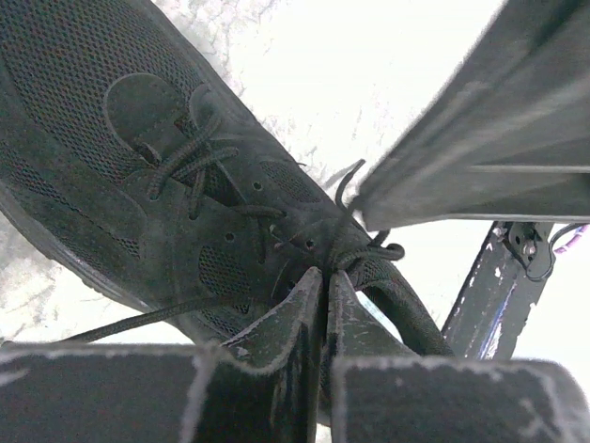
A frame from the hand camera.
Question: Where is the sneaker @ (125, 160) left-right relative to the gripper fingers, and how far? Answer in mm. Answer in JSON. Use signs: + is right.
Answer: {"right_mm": -69}

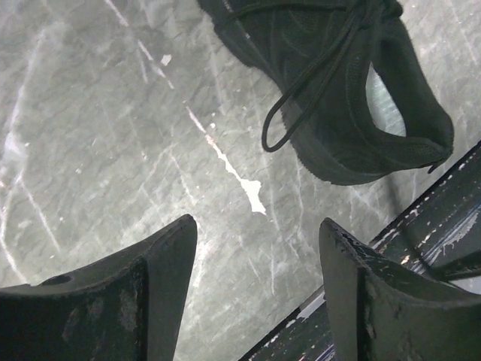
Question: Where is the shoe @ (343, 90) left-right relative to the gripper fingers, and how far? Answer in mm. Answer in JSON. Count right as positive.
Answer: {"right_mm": 51}

